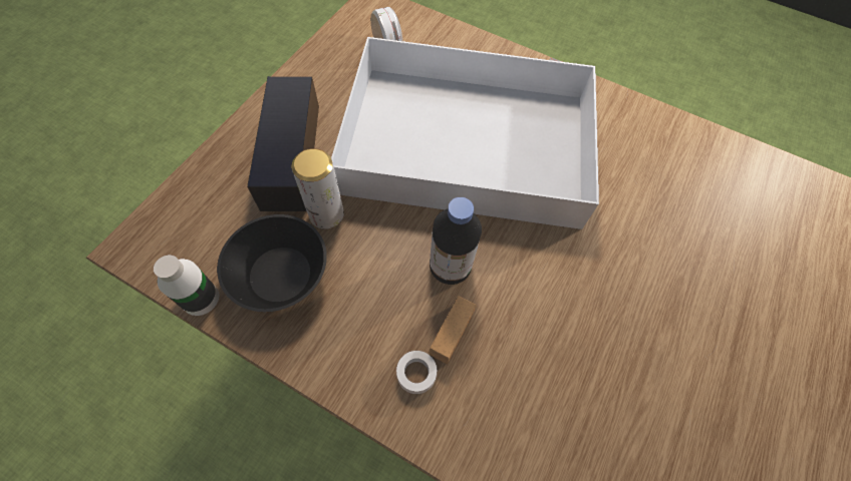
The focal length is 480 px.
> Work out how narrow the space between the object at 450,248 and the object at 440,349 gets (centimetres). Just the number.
2.9
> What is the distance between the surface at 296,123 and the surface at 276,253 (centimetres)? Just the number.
20.1
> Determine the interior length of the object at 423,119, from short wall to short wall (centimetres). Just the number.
38.5
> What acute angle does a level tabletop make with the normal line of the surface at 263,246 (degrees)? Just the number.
34
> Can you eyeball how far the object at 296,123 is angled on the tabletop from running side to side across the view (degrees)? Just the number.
89
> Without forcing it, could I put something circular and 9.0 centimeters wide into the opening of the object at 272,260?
yes
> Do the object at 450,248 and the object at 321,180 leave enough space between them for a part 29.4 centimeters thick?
no
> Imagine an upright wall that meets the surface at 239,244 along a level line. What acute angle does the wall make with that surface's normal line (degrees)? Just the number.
61
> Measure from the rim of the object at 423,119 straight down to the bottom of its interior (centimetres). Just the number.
7.1
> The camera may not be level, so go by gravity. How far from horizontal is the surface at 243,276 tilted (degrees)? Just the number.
57
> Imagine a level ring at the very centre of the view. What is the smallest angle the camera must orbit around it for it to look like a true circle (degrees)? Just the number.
28
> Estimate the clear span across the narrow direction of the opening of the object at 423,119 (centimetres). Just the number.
27.3
